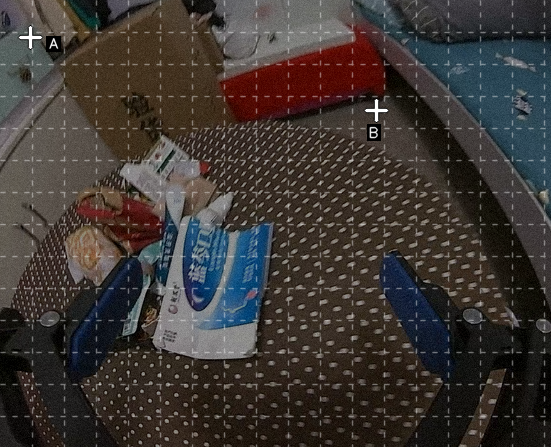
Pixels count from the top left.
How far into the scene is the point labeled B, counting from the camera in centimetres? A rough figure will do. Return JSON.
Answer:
{"answer_cm": 134}
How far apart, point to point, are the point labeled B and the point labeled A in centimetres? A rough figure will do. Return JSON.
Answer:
{"answer_cm": 160}
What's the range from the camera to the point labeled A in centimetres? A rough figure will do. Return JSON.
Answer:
{"answer_cm": 64}
